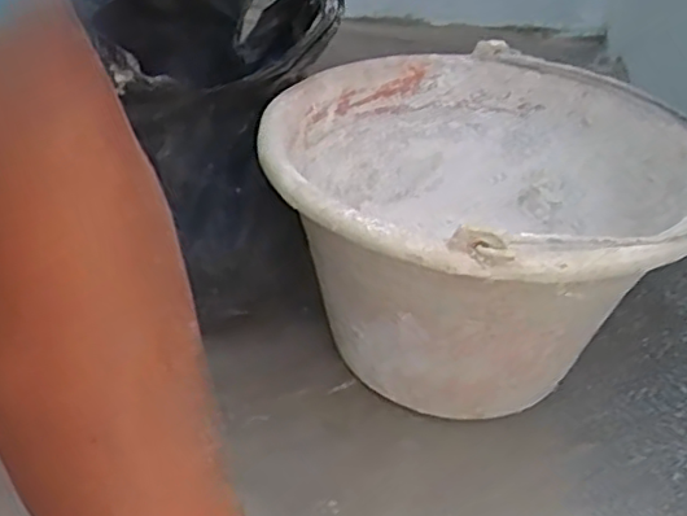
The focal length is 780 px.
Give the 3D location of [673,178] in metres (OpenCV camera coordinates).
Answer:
(0.197, -0.048, 0.468)

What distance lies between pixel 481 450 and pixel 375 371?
0.08 m

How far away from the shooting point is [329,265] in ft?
1.43

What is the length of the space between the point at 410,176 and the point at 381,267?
20.5 cm

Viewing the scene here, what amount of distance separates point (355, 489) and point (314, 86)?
250 millimetres

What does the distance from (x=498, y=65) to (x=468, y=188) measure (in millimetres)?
88

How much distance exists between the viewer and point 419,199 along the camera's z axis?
0.57 meters

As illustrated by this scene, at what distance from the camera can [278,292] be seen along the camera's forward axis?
0.50 meters

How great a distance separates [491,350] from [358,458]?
0.10 m

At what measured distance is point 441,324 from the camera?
1.335ft

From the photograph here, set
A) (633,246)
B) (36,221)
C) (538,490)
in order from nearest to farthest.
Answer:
(36,221), (633,246), (538,490)

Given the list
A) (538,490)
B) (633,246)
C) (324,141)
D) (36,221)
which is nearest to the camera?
(36,221)

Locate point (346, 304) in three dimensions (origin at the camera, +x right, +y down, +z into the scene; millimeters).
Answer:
(2, 26, 439)

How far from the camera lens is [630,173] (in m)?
0.52

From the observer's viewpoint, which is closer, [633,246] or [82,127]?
[82,127]

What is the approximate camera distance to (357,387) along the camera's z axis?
0.49 metres

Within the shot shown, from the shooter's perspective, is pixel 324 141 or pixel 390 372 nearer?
pixel 390 372

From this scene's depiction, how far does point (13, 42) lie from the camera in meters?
0.21

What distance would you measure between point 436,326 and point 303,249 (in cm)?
10.1

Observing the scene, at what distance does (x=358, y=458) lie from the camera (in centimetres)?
45.7

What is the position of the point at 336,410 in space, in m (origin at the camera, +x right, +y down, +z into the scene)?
(-0.004, 0.095, 0.485)

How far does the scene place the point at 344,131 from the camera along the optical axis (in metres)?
0.53
